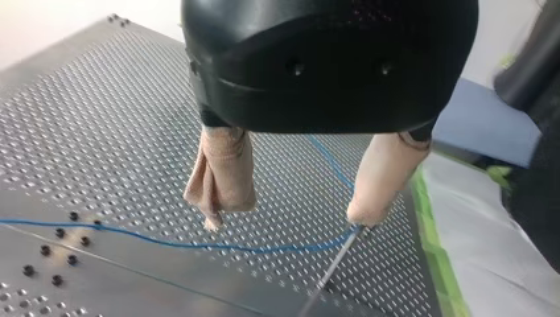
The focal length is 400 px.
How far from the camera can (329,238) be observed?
25.61 inches

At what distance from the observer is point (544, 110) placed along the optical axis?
1360mm

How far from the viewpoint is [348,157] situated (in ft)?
2.930

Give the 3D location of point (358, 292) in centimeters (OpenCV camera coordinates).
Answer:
(10.7, 17.5, 57.9)

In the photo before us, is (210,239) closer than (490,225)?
Yes

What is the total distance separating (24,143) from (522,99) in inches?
58.43

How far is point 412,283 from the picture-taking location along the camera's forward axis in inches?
25.16

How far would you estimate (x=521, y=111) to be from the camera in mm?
1435

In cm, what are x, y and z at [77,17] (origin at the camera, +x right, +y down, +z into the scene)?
(-67.3, -49.8, 130.8)

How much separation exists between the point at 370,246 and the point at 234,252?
245 millimetres

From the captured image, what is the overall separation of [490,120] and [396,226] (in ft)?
2.496

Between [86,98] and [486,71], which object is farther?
[486,71]

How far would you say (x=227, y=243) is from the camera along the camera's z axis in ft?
1.839

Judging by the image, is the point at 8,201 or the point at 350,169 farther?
the point at 350,169

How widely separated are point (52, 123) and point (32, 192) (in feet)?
0.511

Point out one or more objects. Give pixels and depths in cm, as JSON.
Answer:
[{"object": "worktop", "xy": [99, 132], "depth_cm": 64.5}, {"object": "thin post", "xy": [330, 271], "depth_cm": 55.2}]

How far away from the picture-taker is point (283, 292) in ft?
1.736

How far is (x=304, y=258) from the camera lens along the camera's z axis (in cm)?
59.3
